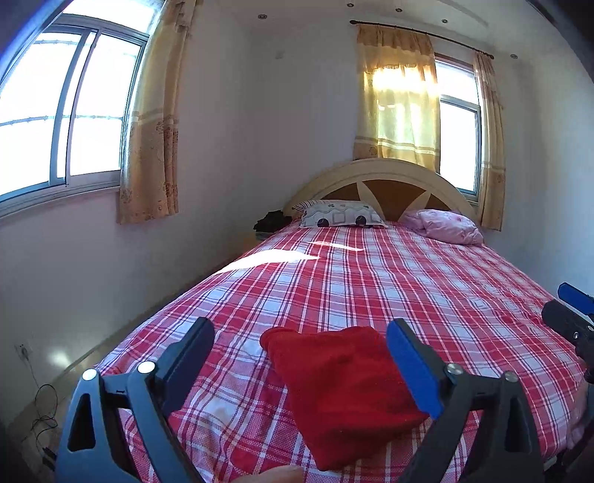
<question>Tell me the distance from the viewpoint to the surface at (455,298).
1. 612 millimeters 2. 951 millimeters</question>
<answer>1</answer>
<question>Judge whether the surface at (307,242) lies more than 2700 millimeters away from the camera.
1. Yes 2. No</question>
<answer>2</answer>
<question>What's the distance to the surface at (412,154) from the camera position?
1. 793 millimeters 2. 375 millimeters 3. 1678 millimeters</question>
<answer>3</answer>
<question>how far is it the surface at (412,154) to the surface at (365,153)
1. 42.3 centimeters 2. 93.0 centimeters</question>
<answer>1</answer>
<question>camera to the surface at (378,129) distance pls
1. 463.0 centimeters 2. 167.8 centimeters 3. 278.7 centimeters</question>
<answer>2</answer>
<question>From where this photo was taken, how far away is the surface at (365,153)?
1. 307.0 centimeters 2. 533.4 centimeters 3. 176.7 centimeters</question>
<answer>3</answer>
